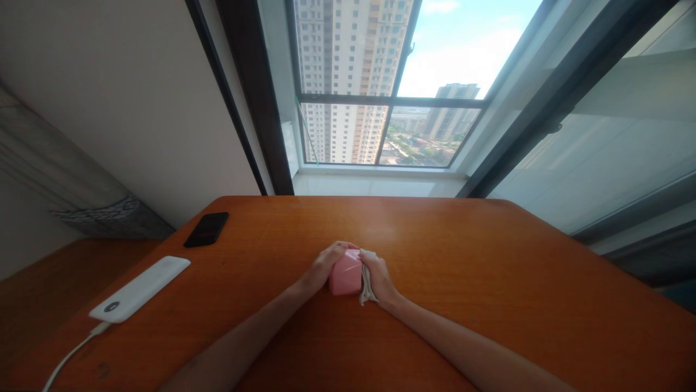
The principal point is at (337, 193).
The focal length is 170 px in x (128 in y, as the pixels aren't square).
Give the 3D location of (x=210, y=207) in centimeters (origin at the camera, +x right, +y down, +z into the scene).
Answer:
(-49.9, 7.1, 65.9)

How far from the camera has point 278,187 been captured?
0.80 meters

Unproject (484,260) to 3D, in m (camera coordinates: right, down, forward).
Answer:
(0.377, 0.224, 0.429)

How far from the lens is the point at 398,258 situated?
1.431 ft

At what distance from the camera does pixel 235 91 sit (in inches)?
18.28

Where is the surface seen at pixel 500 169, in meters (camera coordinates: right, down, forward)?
(0.716, -0.140, 0.733)

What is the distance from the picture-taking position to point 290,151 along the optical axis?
2.00 metres

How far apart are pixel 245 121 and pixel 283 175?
305mm

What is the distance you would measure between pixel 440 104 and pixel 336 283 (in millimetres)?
2500

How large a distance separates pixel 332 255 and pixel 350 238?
0.18 meters

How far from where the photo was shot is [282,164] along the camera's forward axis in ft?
2.38

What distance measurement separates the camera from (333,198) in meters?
0.69

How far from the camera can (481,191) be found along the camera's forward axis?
83.6cm

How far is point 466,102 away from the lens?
5.928 feet

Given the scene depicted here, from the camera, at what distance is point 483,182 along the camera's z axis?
80.0cm

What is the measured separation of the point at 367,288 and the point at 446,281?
21.8 cm
